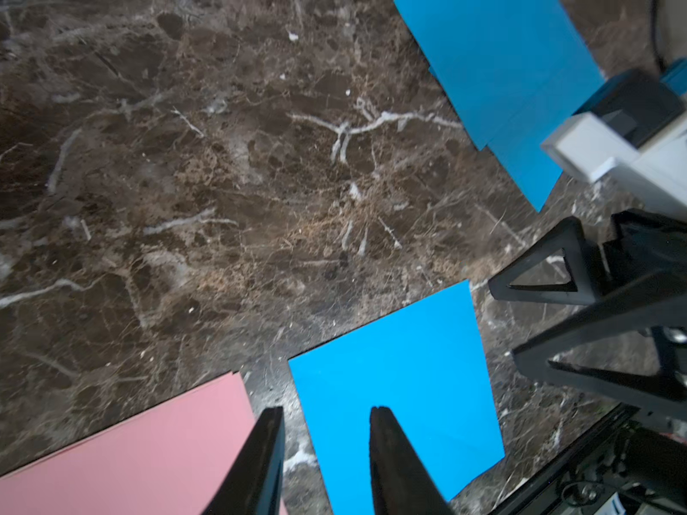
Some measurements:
Q: lateral offset of the blue paper at (408, 363) from the end effector's fingertips.
Right by 3.0 in.

What's the hand-relative offset to the pink paper at (153, 465)?
Left by 4.7 in, down by 4.9 in and forward by 2.2 in.

Along the approach direction, how far is the blue paper at (408, 363) past the fingertips?
5.3 in.

